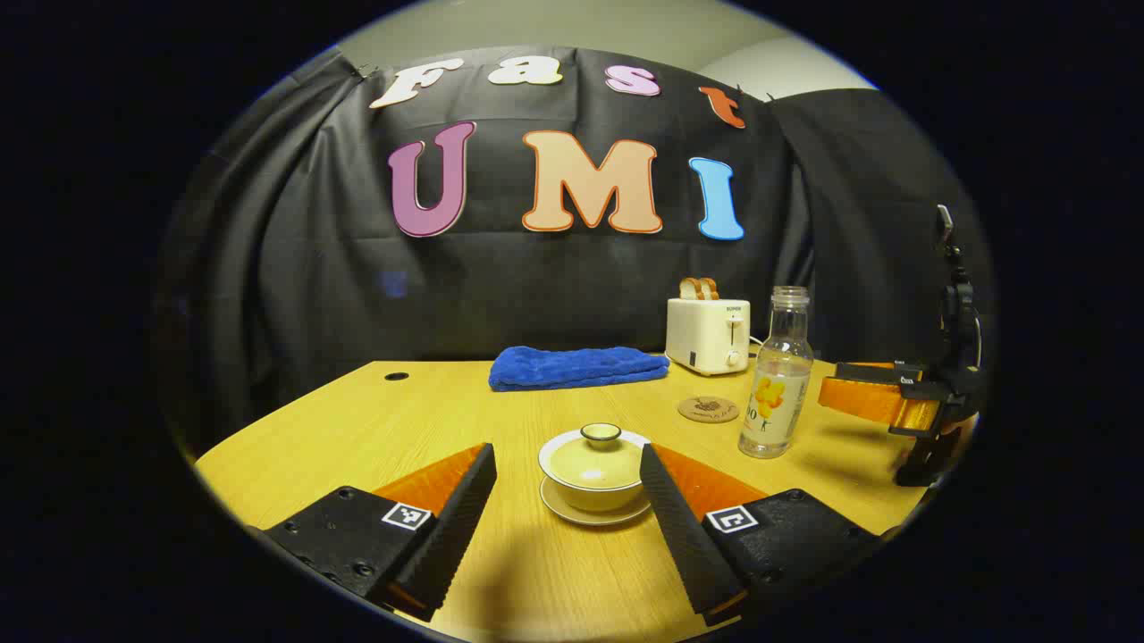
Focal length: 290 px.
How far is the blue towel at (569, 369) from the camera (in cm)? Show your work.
Real size ~ 36.5 cm
Opposite edges: (491, 369), (668, 369)
Size in the image = 668 - 491 = 177 px
Distance = focal length * real size / size in the image = 290 * 36.5 / 177 = 59.8 cm
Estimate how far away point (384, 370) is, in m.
0.59
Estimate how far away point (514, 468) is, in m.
0.25
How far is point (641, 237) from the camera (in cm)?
67.1
